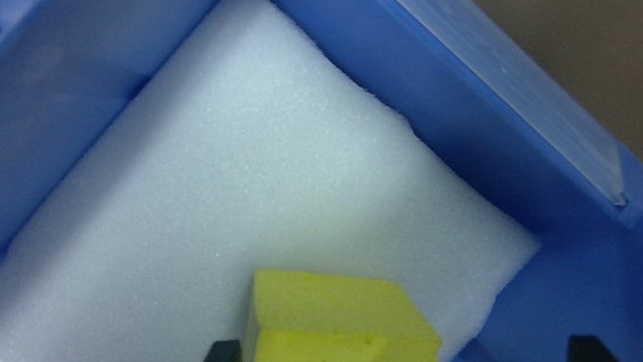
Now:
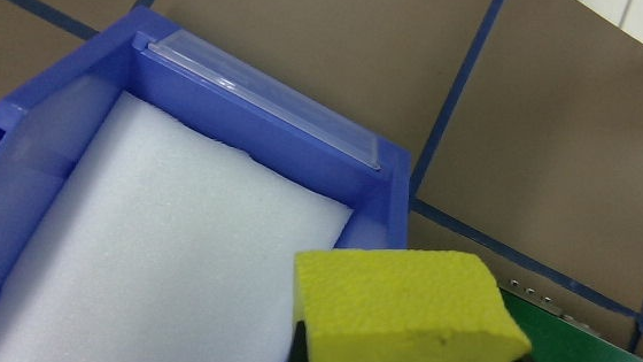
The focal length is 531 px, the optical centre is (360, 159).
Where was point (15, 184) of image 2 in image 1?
[30, 116]
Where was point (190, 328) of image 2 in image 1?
hidden
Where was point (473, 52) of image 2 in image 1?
out of view
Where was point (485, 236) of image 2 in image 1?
out of view
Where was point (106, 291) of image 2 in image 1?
[157, 283]
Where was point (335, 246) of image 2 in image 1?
[500, 294]
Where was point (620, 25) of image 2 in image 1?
out of view
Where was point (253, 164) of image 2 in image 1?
[411, 140]
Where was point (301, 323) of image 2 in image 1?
on the gripper
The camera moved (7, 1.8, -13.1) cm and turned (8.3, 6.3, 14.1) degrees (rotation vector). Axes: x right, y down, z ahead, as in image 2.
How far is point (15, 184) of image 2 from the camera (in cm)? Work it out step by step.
Same point in image 1: (30, 116)
Lens distortion: small
Without the rotation = (30, 116) rotated by (-8.3, -6.3, -14.1) degrees = (-52, 289)
Shift in y = 289 - 184 = 105 px
Pixels from centre = 289 - 159 = 130 px
Depth = (focal length * move down - pixels from centre * move ahead) / shift = (531 * 1.8 - 130 * (-13.1)) / 105 = (955.8 - (-1703)) / 105 = 2658.8 / 105 = 25.3 cm
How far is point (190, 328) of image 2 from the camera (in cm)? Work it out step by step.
Same point in image 1: hidden, so can't triangulate
Depth: about 33.0 cm
